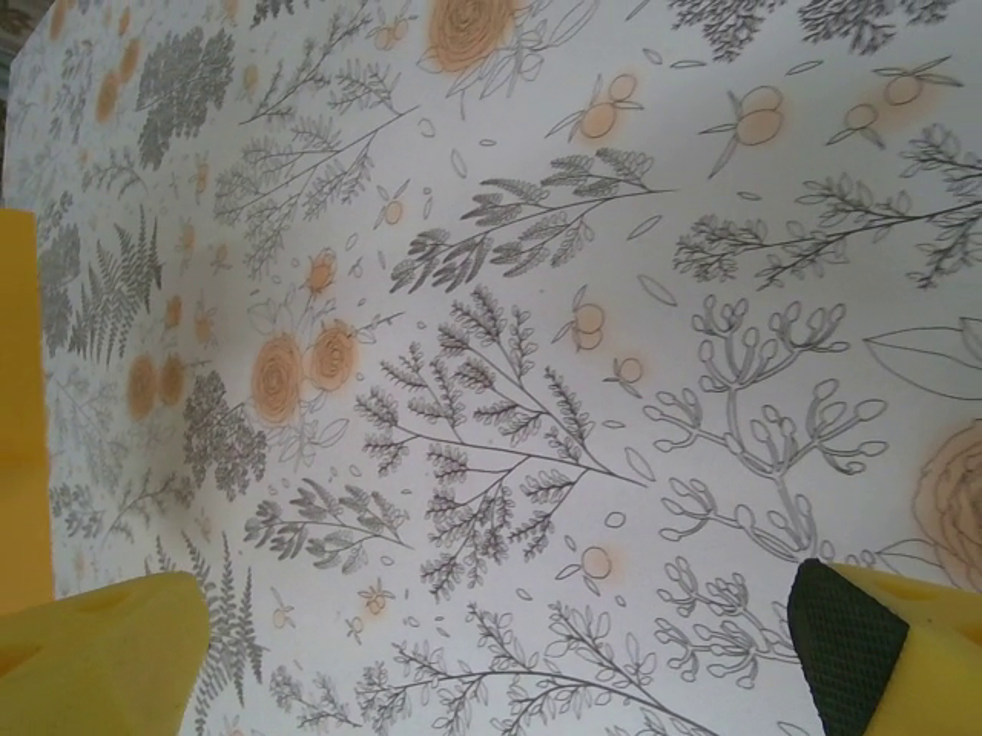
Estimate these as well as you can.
Forward distance along the approach axis, fingertips to the floral cloth seen at (488, 333)? Answer: The gripper's remaining advance to be level with the floral cloth seen at (488, 333) is 0.115 m.
What's the left-right separation from the fingertips to the orange-yellow paper seen at (25, 528)? Answer: Centering the tool tip on the orange-yellow paper seen at (25, 528) calls for a sideways translation of 0.190 m to the left.
How far does the hand have to reach forward to get level with the orange-yellow paper seen at (25, 528)? Answer: To be level with the orange-yellow paper seen at (25, 528), the gripper must still advance 0.121 m.
